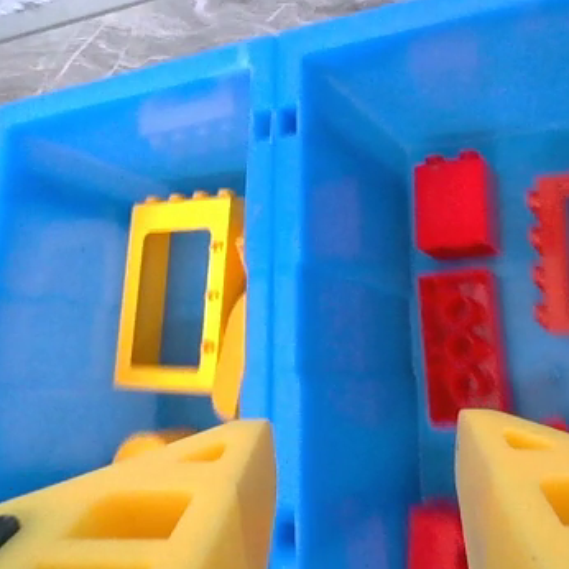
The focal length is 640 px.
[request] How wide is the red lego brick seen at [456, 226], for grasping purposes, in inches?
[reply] It's about 1.3 in across.
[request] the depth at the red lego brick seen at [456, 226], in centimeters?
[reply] That's 27.5 cm.
